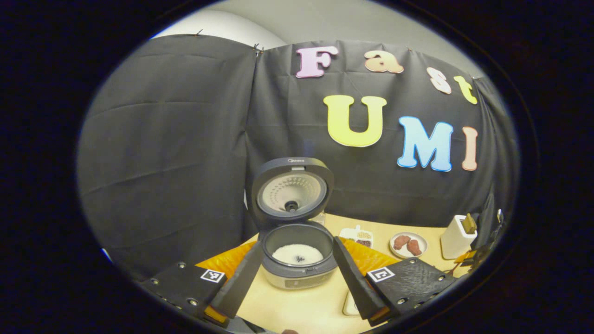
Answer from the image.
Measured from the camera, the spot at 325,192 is 47cm away.
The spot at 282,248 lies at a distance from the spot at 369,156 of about 66cm.
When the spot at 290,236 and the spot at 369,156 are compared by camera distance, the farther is the spot at 369,156.
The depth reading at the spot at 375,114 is 66cm.
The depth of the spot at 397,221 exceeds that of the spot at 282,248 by 24cm.
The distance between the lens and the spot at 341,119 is 75cm.
